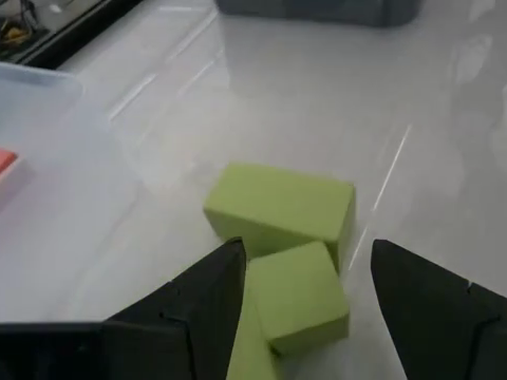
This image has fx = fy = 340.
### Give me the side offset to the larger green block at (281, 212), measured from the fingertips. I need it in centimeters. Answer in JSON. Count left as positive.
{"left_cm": 0.9}

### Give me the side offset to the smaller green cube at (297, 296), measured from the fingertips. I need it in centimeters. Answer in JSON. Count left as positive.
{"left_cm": 0.4}

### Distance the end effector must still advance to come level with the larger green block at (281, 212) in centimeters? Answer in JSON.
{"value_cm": 3.0}

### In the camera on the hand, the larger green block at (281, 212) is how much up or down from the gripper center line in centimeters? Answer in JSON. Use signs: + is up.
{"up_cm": 0.1}

